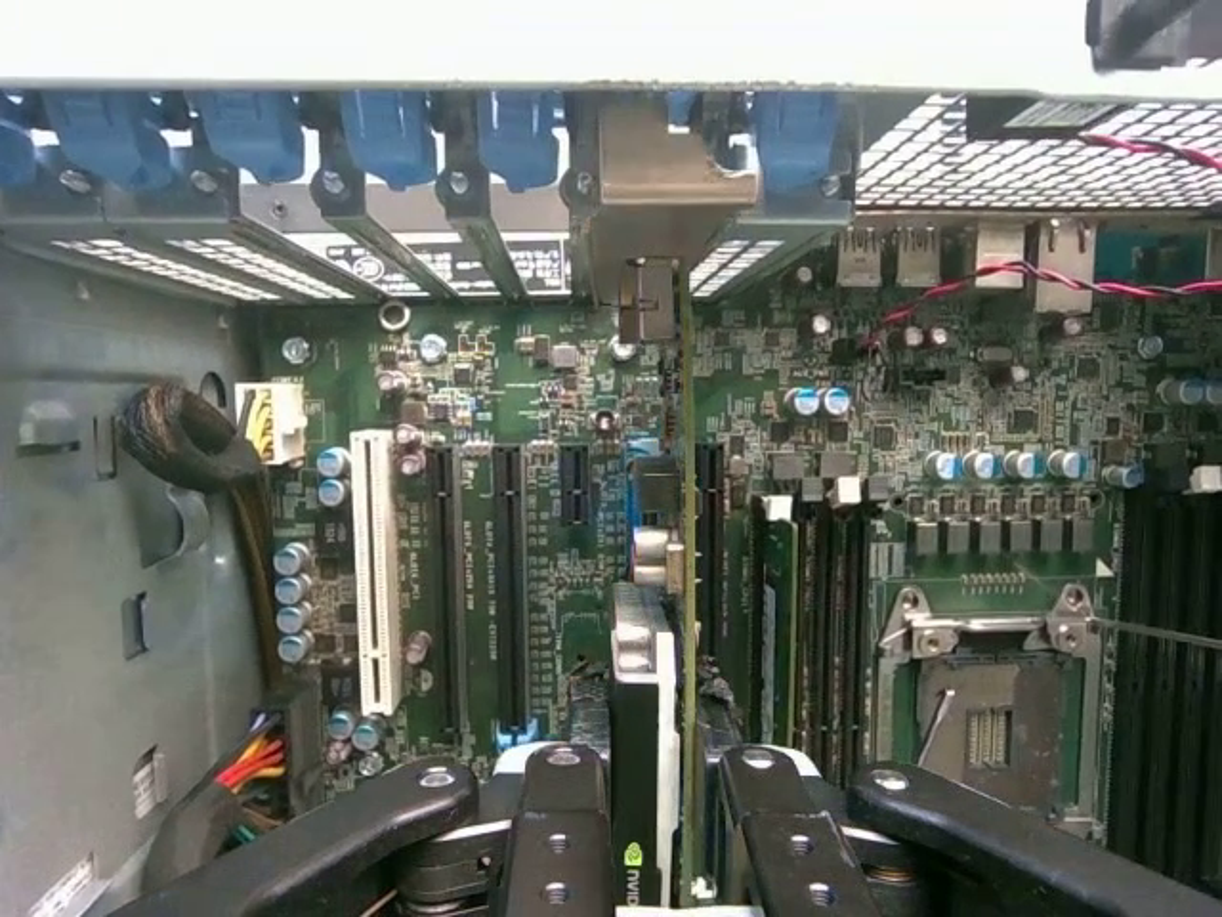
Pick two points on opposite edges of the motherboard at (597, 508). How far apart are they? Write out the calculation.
True span ≈ 27.4 cm
Endpoints: (275, 490), (1123, 539)
Apparent span = √((1123 − 275)² + (539 − 490)²) = 849 px
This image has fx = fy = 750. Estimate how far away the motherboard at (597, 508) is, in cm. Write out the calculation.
Depth = focal length × true span / apparent span = 750 × 27.4 / 849 = 24.2 cm
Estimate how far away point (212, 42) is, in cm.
8.0
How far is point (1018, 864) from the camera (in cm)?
8.3
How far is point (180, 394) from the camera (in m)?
0.174
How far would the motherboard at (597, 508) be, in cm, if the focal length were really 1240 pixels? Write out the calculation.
Depth = focal length × true span / apparent span = 1240 × 27.4 / 849 = 40.0 cm
